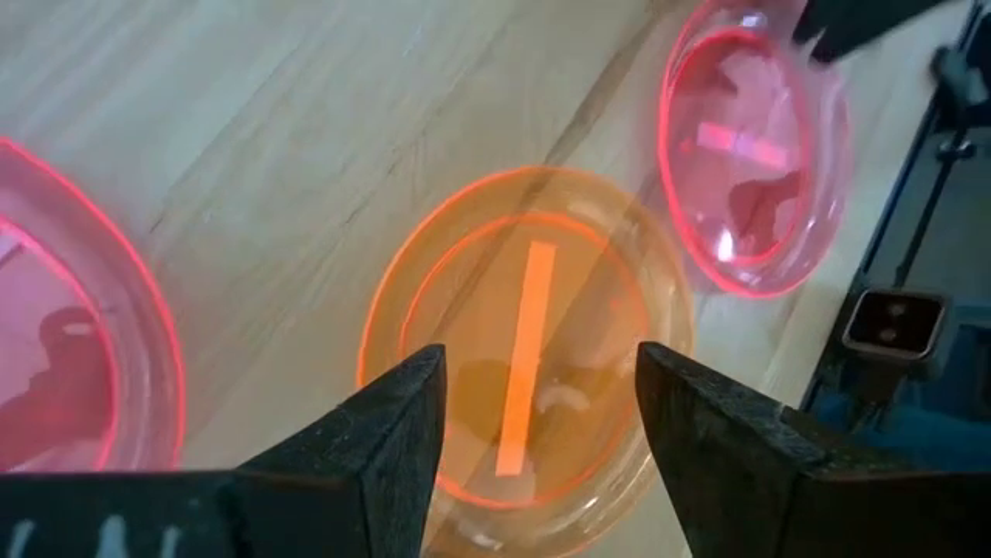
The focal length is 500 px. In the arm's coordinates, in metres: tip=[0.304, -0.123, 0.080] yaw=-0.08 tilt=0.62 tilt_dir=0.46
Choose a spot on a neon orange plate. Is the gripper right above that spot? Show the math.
Neon orange plate: pixel (534, 279)
Spot straight below the gripper: (409, 329)
Gap right in the image ≈ 0.053 m
Gap up in the image ≈ 0.016 m
Image right, in the arm's axes = (cos(yaw), sin(yaw)) = (cos(-0.08), sin(-0.08)) = (0.997, -0.080)
Image up, in the arm's axes = (-sin(yaw), cos(yaw)) = (0.080, 0.997)
Move = gap right * image right + gap up * image up = 0.053 * (0.997, -0.080) + 0.016 * (0.080, 0.997) = (0.054, 0.012) m
Target = tip + move = (0.304, -0.123) + (0.054, 0.012) = (0.358, -0.111) m
Length of the move = sqrt(0.054^2 + 0.012^2) = 0.055 m
Lined up (within 0.02 m)? 0.055 >= 0.02, so no
